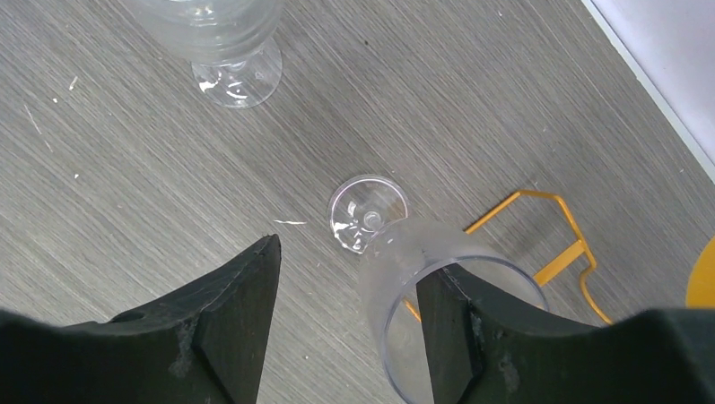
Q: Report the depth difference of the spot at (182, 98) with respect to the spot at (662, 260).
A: -99 mm
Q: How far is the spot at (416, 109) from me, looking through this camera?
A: 330 mm
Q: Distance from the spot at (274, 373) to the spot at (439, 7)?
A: 337 mm
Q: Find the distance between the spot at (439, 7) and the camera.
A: 328 mm
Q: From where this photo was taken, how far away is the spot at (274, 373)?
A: 318 mm
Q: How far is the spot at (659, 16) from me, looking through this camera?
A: 343 mm
